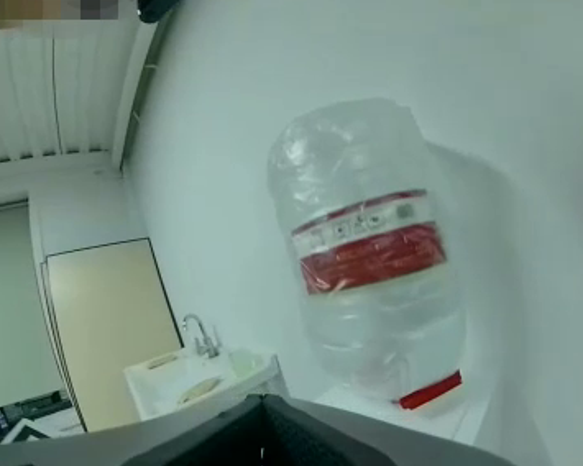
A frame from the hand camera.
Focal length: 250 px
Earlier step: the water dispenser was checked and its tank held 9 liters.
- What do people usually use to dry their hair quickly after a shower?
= A hair dryer
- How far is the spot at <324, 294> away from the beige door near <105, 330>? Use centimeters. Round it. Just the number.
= 182
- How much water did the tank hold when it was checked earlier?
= The tank held 9 liters.
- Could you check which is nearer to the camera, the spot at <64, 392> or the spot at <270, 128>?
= spot at <270, 128>
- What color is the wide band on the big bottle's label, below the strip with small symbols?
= Red
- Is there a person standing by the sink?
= No, nobody is there.
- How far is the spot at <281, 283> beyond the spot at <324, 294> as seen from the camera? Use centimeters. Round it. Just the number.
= 45
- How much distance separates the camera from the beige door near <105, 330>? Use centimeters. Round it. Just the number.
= 138
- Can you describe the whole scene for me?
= A large clear plastic water bottle with a label around it stands upside down against a plain wall. Further back there is a white sink with a metal faucet, and a beige panel that looks like a door. The dark tip of a gripper shows at the bottom edge.
